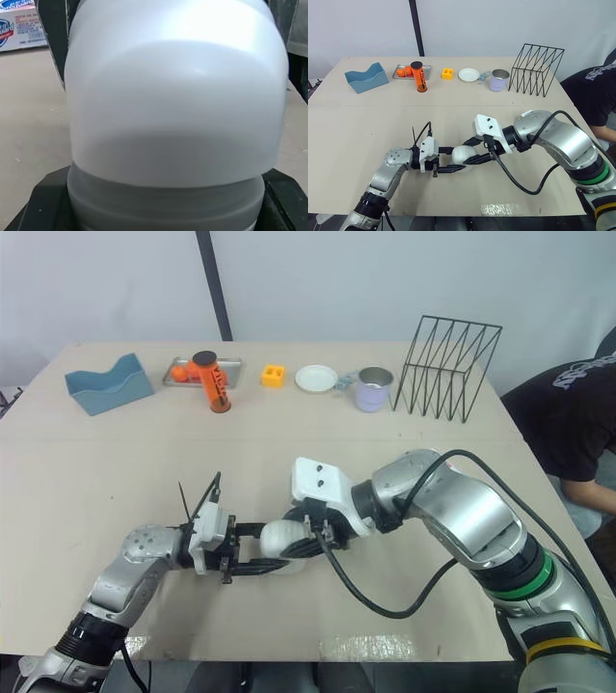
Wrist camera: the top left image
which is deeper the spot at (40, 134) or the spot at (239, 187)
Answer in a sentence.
Comparing the spot at (239, 187) and the spot at (40, 134), the more distant object is the spot at (40, 134).
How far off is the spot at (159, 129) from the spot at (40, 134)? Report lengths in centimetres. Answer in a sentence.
The estimated distance from the spot at (159, 129) to the spot at (40, 134) is 18.0 cm.
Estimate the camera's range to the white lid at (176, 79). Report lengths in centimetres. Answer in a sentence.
From where the picture was taken, the white lid at (176, 79) is about 5.5 cm away.
